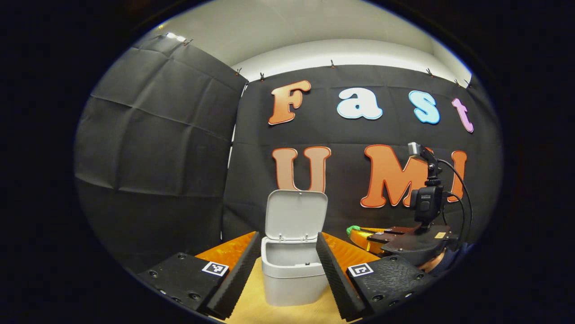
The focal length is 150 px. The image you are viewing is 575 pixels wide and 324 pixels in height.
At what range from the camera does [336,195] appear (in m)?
0.652

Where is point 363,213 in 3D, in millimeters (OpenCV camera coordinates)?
(372, 278, 593)

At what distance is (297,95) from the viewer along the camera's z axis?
89.6 cm

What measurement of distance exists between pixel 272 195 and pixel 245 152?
1.754ft

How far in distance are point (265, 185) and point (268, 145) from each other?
0.906ft

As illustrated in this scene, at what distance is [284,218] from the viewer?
457mm

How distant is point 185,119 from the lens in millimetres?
601

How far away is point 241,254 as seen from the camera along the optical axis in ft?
0.305

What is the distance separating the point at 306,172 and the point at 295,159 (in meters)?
0.105

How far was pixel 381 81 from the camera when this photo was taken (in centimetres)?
63.6

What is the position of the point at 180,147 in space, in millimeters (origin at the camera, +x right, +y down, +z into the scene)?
(-541, -94, 580)

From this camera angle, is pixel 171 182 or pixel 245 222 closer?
pixel 171 182

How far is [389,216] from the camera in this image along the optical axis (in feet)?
1.758

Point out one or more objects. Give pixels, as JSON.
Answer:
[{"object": "wooden counter", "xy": [251, 310]}, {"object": "bin", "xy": [292, 275]}]

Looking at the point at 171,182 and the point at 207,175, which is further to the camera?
the point at 207,175

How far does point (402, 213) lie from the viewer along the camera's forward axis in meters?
0.510

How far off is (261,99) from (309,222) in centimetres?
102.2
